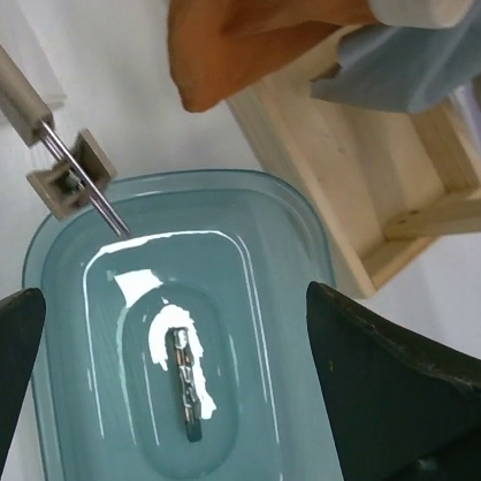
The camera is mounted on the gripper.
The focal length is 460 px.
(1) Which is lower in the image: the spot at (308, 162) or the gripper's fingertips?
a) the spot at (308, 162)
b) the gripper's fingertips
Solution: b
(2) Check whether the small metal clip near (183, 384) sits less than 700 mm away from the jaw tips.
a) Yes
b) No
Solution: a
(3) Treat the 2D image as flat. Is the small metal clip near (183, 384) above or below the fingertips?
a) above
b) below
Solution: b
